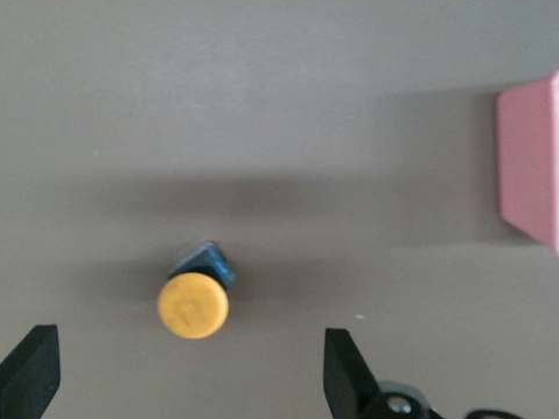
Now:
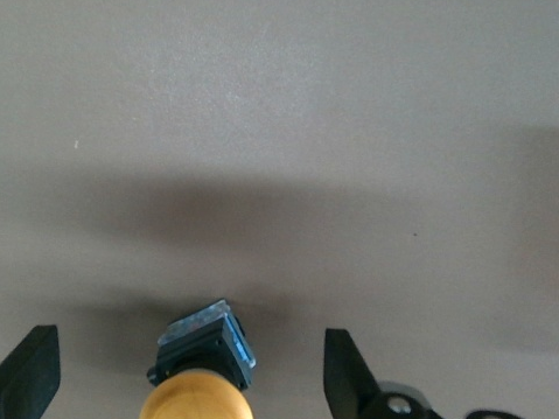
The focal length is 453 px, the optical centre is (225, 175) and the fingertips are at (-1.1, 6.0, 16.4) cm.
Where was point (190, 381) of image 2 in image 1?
[185, 277]
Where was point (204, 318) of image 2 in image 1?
[196, 252]
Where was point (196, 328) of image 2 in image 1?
[191, 258]
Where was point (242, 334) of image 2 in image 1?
[223, 260]
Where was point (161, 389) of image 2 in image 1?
[168, 284]
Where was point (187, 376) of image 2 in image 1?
[183, 276]
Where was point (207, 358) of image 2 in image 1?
[197, 269]
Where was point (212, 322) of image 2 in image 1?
[200, 253]
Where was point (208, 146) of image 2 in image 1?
[183, 140]
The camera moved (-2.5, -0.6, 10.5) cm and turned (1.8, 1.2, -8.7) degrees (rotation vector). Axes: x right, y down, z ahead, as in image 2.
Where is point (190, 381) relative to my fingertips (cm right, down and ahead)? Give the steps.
Same point in image 1: (185, 277)
Lens distortion: small
Corrected for the turn = (185, 277) rotated by (-1.8, -1.2, 8.7) degrees = (159, 284)
Disparity in y = 284 - 381 = -97 px
Pixels from centre = 284 - 175 = 109 px
Depth = (focal length * move down - pixels from centre * move ahead) / disparity = (453 * (-0.6) - 109 * 10.5) / (-97) = (-271.8 - 1144.5) / (-97) = -1416.3 / (-97) = 14.6 cm
Right of the camera = (x - centre x) * depth / focal length = (190 - 225) * 14.6 / 453 = -1.1 cm
Down from the camera = (y - centre y) * depth / focal length = (381 - 175) * 14.6 / 453 = 6.6 cm
From the fingertips = (right, down, depth) - fingertips = (-1.1, 6.6, 14.6) - (-1.1, 6.0, 16.4) = (0.0, 0.6, -1.8) cm
Is that point where the fingertips would close? yes
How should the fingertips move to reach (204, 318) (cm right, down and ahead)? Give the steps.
Same point in image 1: (196, 252)
Lens distortion: small
Corrected for the turn = (196, 252) rotated by (-1.8, -1.2, 8.7) degrees = (174, 261)
Disparity in y = 261 - 318 = -57 px
Pixels from centre = 261 - 175 = 86 px
Depth = (focal length * move down - pixels from centre * move ahead) / disparity = (453 * (-0.6) - 86 * 10.5) / (-57) = (-271.8 - 903) / (-57) = -1174.8 / (-57) = 20.6 cm
Right of the camera = (x - centre x) * depth / focal length = (204 - 225) * 20.6 / 453 = -1.0 cm
Down from the camera = (y - centre y) * depth / focal length = (318 - 175) * 20.6 / 453 = 6.5 cm
From the fingertips = (right, down, depth) - fingertips = (-1.0, 6.5, 20.6) - (-1.1, 6.0, 16.4) = (0.1, 0.5, 4.2) cm
Is that point where the fingertips would close? no
